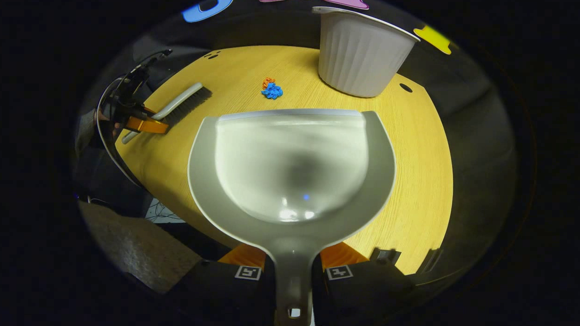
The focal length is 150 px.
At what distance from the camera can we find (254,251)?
0.096 metres

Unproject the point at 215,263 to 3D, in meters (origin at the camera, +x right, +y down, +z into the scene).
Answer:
(-0.048, 0.072, 0.064)

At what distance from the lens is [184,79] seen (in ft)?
1.259

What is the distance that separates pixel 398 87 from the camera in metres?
0.325

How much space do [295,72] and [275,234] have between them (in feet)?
1.389

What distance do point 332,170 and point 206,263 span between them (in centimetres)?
15.1

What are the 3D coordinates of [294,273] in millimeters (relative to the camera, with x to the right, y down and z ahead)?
(3, 84, 74)

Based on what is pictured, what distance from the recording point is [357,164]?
154 mm

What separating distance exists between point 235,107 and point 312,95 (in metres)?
0.173

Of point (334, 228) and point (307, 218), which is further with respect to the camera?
point (307, 218)

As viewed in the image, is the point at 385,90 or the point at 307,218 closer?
the point at 307,218

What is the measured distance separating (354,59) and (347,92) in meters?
0.101

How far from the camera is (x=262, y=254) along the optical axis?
0.093m

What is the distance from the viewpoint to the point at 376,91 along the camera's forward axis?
262mm

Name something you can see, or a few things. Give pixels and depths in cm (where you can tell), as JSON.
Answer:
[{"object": "crumpled trash", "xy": [272, 91], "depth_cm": 28.4}, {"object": "broom", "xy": [180, 104], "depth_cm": 25.3}, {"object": "grey dustpan", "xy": [292, 171], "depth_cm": 16.1}, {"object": "white ribbed garbage bin", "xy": [361, 52]}]

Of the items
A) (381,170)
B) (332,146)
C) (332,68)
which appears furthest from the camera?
(332,68)

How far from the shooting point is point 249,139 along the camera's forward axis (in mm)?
171

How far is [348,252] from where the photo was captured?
0.281 feet
